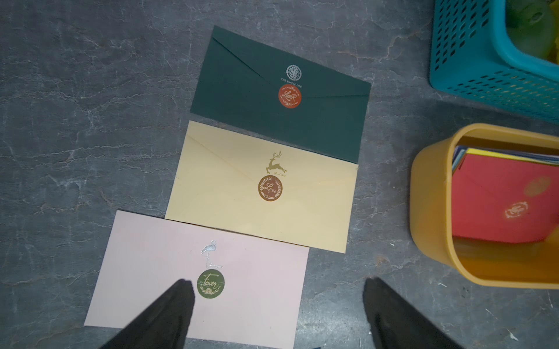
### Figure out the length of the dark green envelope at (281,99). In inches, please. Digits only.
8.6

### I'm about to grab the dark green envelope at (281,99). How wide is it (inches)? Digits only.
4.3

